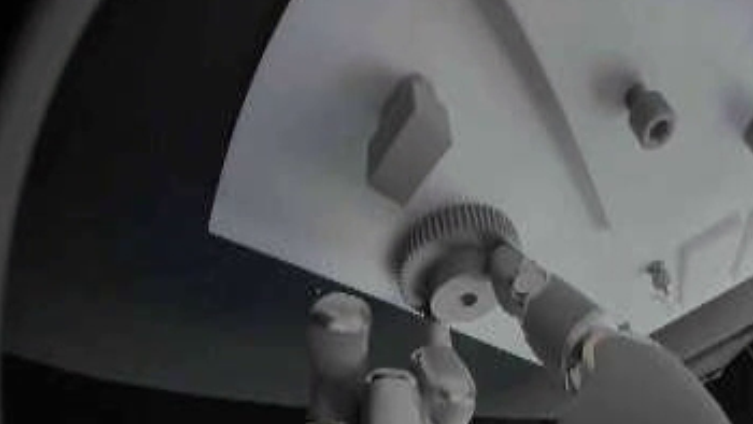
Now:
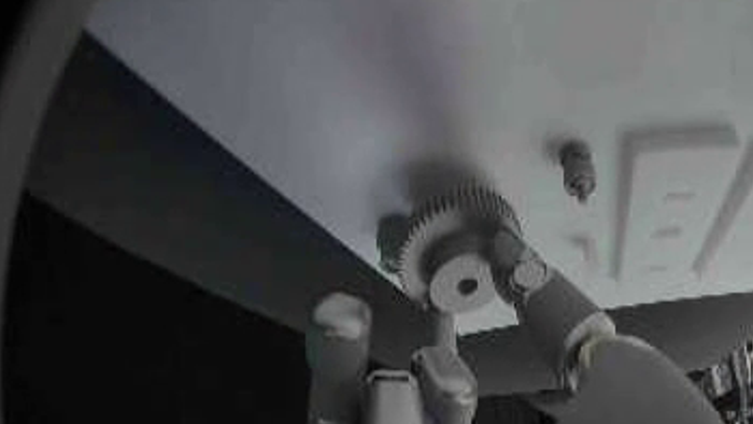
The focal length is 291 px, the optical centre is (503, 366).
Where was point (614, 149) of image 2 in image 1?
[672, 254]
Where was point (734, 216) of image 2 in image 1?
[746, 246]
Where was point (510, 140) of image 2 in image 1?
[619, 274]
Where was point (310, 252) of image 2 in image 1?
[477, 363]
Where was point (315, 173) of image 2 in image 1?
[505, 323]
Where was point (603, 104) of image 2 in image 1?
[666, 241]
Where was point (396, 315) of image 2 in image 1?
[525, 379]
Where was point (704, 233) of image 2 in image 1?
[729, 259]
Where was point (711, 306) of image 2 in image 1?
[746, 284]
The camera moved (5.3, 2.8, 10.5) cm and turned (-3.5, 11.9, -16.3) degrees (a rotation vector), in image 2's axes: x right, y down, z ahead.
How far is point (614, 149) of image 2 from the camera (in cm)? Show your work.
Same point in image 1: (672, 254)
Lens distortion: too large to triangulate
Depth by eye ≈ 10.7 cm
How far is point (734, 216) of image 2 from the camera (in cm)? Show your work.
Same point in image 1: (746, 246)
Lens distortion: too large to triangulate
Depth by eye ≈ 12.5 cm
